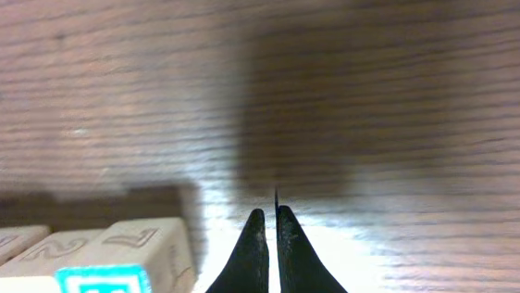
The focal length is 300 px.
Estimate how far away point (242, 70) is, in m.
0.103
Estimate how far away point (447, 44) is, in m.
0.092
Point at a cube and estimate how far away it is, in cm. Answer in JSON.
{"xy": [2, 243], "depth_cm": 11.4}
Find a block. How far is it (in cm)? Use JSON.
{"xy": [135, 260], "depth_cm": 9.1}
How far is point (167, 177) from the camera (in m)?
0.113
